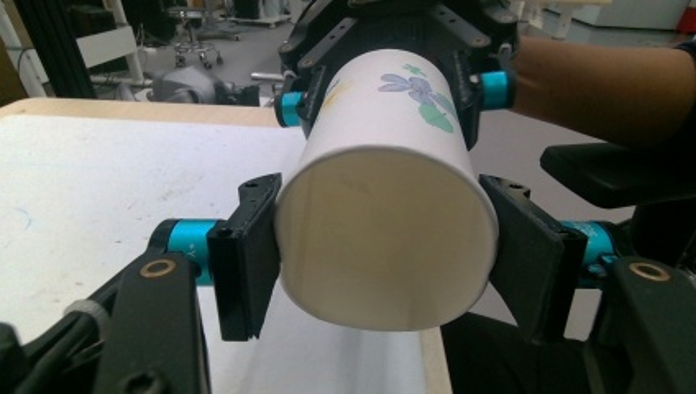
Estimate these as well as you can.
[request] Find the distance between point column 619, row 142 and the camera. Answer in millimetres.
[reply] 293 mm
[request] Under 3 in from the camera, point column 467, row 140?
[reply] No
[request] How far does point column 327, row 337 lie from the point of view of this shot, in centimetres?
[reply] 21.1 cm
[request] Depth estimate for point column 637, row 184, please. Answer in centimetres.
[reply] 27.6 cm
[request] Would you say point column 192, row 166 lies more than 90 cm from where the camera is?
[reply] No
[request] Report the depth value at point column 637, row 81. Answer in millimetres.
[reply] 260 mm
